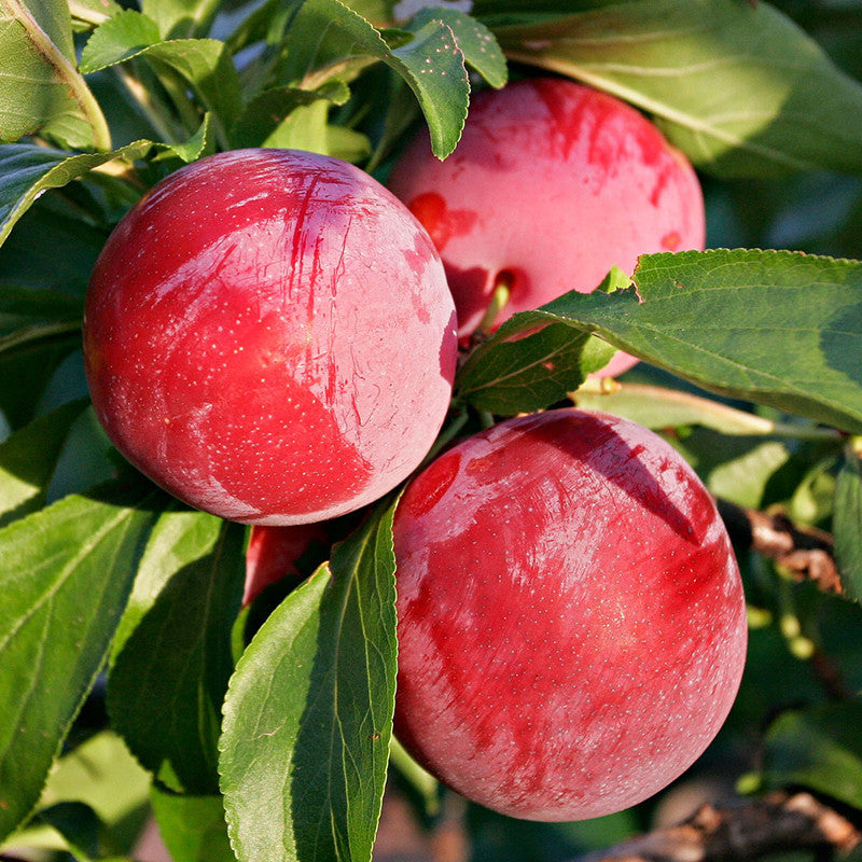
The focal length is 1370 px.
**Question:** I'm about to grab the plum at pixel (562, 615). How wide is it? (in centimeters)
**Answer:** Best guess: 5.6 cm.

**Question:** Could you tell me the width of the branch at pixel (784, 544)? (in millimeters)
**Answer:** I'd put it at 8 mm.

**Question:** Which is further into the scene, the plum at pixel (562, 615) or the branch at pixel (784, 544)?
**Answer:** I think the branch.

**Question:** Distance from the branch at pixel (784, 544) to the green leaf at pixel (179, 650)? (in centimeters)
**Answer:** About 10.9 cm, straight-line.

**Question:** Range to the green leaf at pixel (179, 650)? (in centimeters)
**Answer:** About 21.1 cm.

